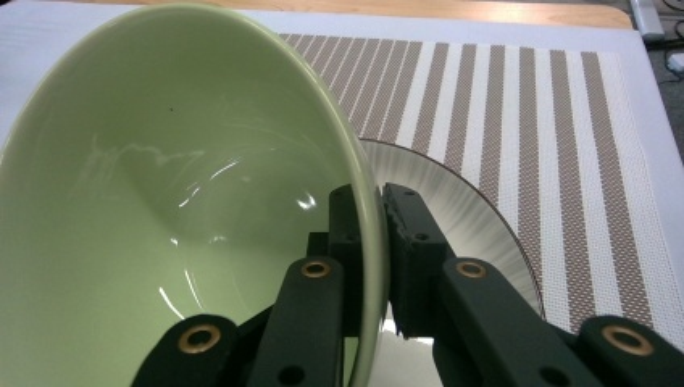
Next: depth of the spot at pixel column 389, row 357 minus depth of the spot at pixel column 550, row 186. -50 mm
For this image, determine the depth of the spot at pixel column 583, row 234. 186 mm
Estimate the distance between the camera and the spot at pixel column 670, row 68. 1171 mm
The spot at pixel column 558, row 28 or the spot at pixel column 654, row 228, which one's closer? the spot at pixel column 654, row 228
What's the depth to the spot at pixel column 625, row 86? 249 mm
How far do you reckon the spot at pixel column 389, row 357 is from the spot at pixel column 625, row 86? 253 mm
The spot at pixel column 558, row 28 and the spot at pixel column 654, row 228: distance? 199 mm
